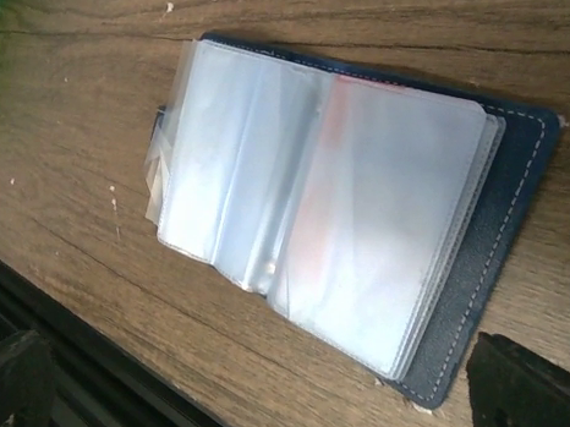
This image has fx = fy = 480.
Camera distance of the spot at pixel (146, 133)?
26.1 cm

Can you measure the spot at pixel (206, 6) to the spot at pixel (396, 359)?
18.1 cm

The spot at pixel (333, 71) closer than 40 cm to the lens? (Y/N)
Y

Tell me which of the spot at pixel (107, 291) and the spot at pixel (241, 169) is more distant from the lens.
the spot at pixel (107, 291)

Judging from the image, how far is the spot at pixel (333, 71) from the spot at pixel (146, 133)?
12.3 cm

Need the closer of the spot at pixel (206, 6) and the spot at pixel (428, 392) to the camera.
the spot at pixel (428, 392)

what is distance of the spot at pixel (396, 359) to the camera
16.7 cm

